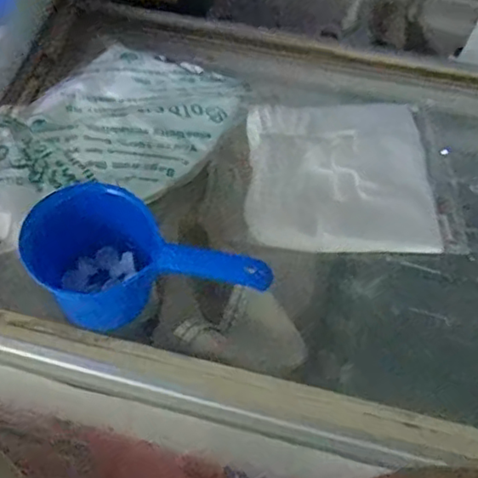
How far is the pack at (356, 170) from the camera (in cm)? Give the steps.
Edge pixels: (244, 218), (462, 218)
Actual span ≈ 30.7 cm
Span in the image = 462 - 244 = 218 px
Focal length ≈ 620 px
Distance = focal length · actual span / span in the image = 620 · 30.7 / 218 = 87.3 cm
